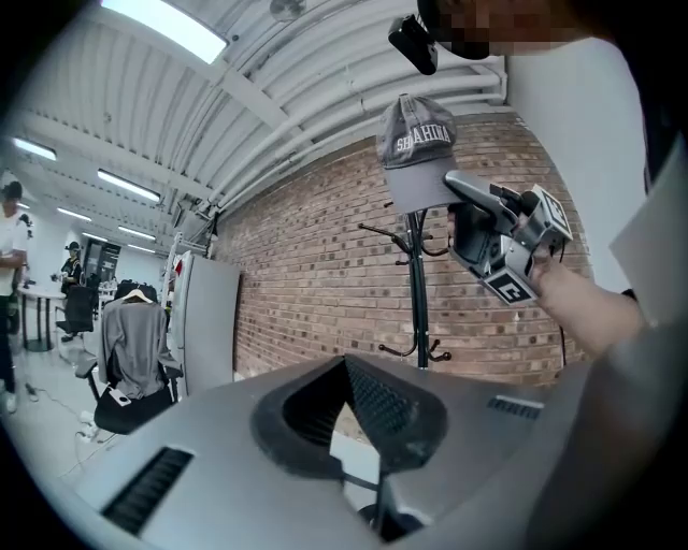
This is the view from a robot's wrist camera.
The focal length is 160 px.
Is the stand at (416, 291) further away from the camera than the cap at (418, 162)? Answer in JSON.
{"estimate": true}
